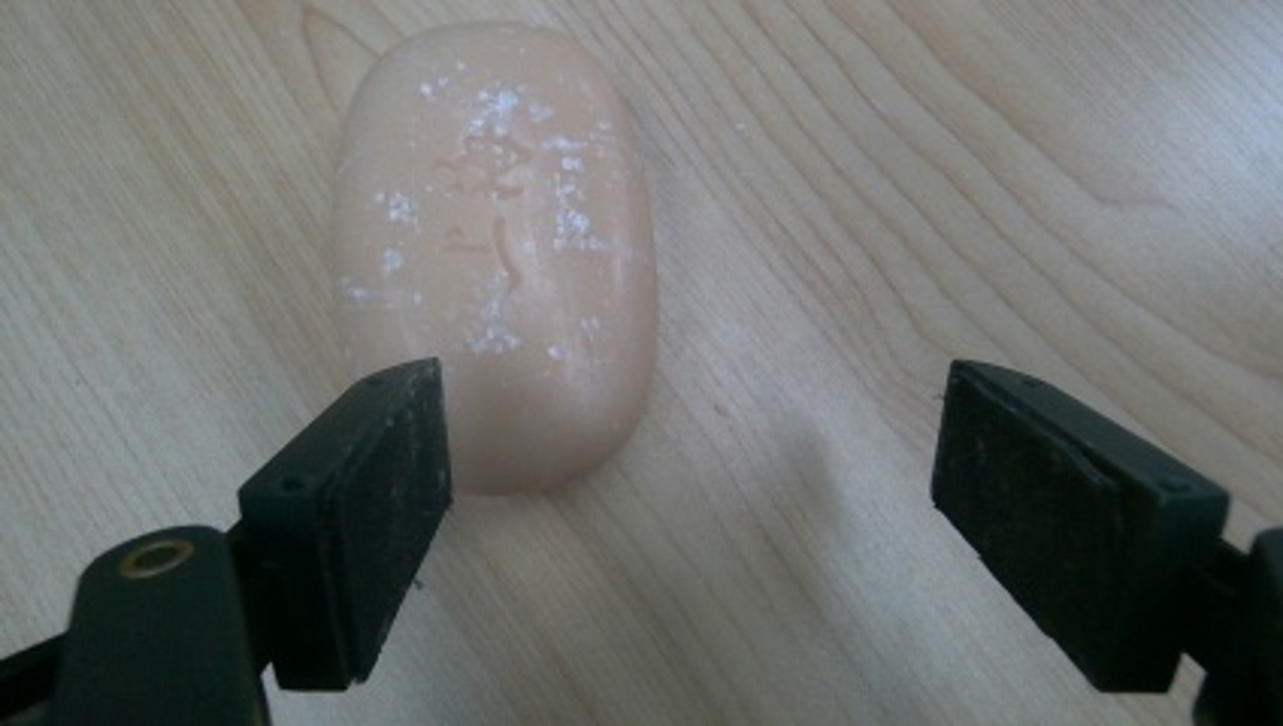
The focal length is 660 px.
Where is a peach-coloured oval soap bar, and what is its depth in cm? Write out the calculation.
Location: (497, 249)
Edges: (334, 258), (652, 258)
Apparent span = 652 - 334 = 318 px
Real span ≈ 5.4 cm
Depth = focal length * real span / apparent span = 660 * 5.4 / 318 = 11.2 cm
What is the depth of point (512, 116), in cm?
11.3
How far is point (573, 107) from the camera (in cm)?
11.6
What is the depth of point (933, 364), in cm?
13.6
